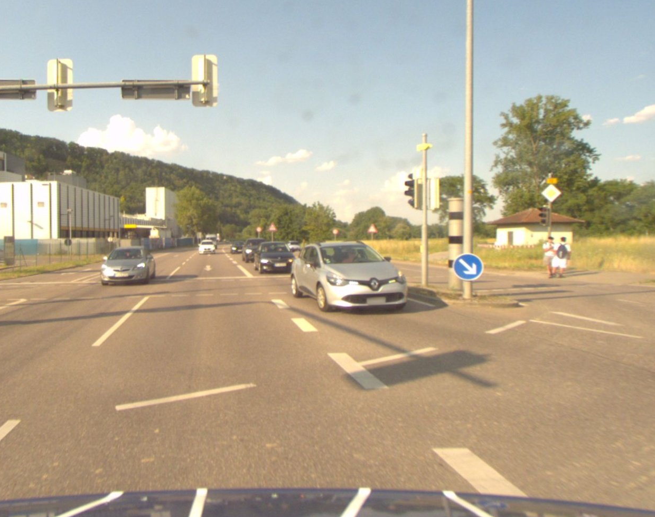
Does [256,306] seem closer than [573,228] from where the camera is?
Yes

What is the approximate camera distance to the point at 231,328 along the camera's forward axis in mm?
8955

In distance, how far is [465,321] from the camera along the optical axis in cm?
1015

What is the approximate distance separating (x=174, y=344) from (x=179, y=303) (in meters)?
5.18

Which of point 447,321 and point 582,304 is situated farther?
point 582,304

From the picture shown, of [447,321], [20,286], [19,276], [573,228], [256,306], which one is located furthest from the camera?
[573,228]

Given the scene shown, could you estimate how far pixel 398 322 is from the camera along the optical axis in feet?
32.4

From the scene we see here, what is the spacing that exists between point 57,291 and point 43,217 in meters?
46.1

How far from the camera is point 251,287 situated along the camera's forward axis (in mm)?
16628

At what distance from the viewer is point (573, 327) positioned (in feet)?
33.4

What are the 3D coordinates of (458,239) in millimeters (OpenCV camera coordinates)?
(2973, -467, 13061)

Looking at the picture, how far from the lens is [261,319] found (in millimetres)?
10016

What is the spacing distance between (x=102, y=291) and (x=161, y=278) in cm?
499

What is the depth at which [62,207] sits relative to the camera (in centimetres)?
5439

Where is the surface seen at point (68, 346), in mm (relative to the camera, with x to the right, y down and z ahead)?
(-4252, 1476, 7163)

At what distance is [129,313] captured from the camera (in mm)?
10612

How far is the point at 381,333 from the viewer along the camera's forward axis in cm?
897

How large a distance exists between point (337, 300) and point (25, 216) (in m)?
57.3

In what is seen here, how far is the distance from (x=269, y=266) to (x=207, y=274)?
3133 mm

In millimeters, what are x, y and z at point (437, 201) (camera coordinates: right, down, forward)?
(2745, -1574, 14402)

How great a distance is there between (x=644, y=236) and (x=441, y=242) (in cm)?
2087

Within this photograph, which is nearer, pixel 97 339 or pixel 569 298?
pixel 97 339

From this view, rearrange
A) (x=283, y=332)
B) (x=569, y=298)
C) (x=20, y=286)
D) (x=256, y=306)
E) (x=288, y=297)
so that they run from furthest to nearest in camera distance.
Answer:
(x=20, y=286) > (x=569, y=298) > (x=288, y=297) > (x=256, y=306) > (x=283, y=332)
